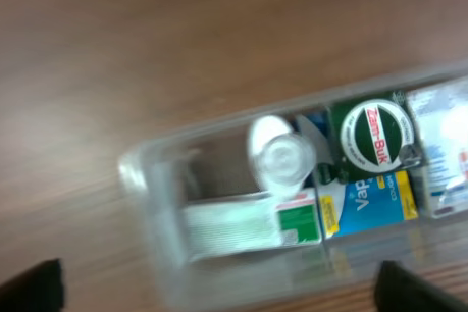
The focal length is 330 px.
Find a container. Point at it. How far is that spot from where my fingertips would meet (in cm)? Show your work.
Where the fingertips would meet: pixel (217, 276), depth ≈ 9.5 cm
Container: pixel (187, 167), depth ≈ 34.5 cm
Forward = object depth - fingertip depth = 34.5 - 9.5 = 25.0 cm
Right of the fingertips ≈ -3.4 cm
Down from the fingertips ≈ -2.5 cm
Total distance = sqrt(forward^2 + right^2 + down^2) = sqrt(25.0^2 + (-3.4)^2 + (-2.5)^2) = 25.4 cm
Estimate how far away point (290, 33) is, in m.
0.33
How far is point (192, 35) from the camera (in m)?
0.34
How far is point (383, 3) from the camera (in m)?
0.32
